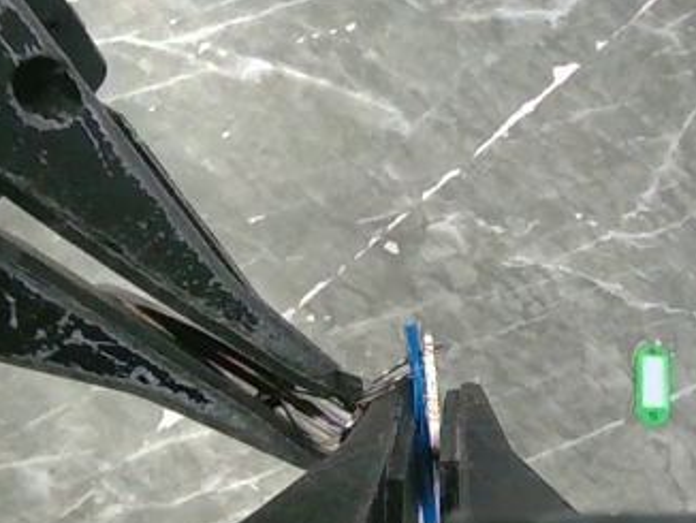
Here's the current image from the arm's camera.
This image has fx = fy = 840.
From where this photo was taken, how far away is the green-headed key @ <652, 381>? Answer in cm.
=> I'd say 48.5 cm.
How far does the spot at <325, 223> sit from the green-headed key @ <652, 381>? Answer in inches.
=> Approximately 8.5 in.
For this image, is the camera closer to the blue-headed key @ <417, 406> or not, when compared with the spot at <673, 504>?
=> Yes
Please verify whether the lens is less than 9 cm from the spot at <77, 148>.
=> No
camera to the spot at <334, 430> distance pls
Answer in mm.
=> Roughly 154 mm from the viewpoint.
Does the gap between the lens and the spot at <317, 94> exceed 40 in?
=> No
